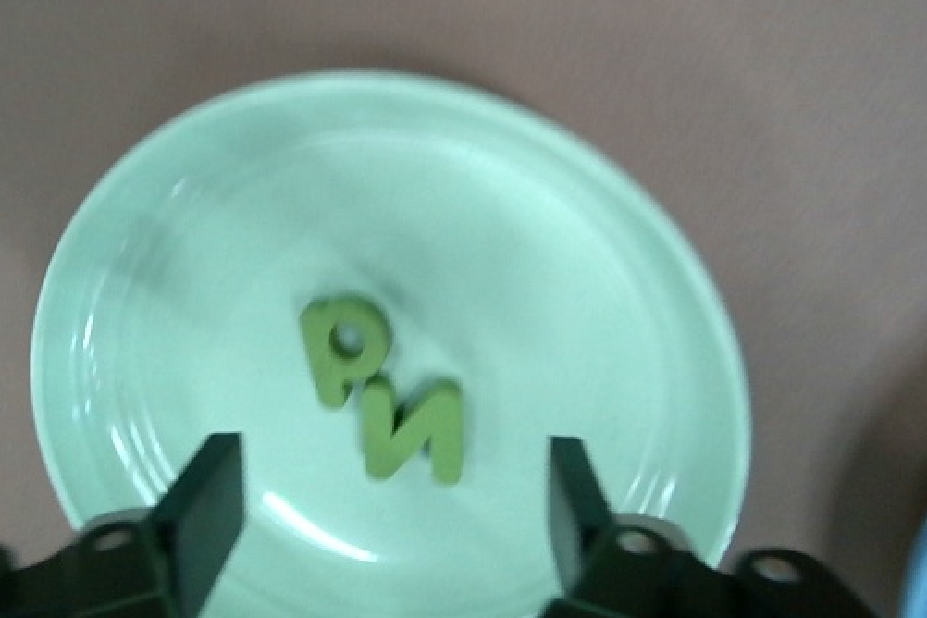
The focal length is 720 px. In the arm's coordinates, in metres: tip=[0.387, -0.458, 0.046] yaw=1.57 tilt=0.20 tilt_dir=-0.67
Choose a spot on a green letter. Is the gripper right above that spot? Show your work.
Green letter: at (393, 435)
Going straight down, the gripper lands at: (418, 412)
Error right in the image ≈ -0.007 m
Error up in the image ≈ -0.008 m
Image right, in the arm's axes = (cos(yaw), sin(yaw)) = (cos(1.57), sin(1.57)) = (0.001, 1.000)
Image up, in the arm's axes = (-sin(yaw), cos(yaw)) = (-1.000, 0.001)
Move = error right × image right + error up × image up = -0.007 × (0.001, 1.000) + (-0.008) × (-1.000, 0.001) = (0.008, -0.007) m
New position = tip + move = (0.387, -0.458) + (0.008, -0.007) = (0.395, -0.465) m
Length of the move = √(0.008² + (-0.007)²) = 0.011 m
Lined up (within 0.02 m)? 0.011 < 0.02, so yes
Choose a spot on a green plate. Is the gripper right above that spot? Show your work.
Green plate: at (530, 282)
Going straight down, the gripper lands at: (418, 412)
Error right in the image ≈ 0.031 m
Error up in the image ≈ 0.037 m
Image right, in the arm's axes = (cos(yaw), sin(yaw)) = (cos(1.57), sin(1.57)) = (0.001, 1.000)
Image up, in the arm's axes = (-sin(yaw), cos(yaw)) = (-1.000, 0.001)
Move = error right × image right + error up × image up = 0.031 × (0.001, 1.000) + 0.037 × (-1.000, 0.001) = (-0.037, 0.031) m
New position = tip + move = (0.387, -0.458) + (-0.037, 0.031) = (0.350, -0.427) m
Length of the move = √((-0.037)² + 0.031²) = 0.048 m
Lined up (within 0.02 m)? 0.048 ≥ 0.02, so no
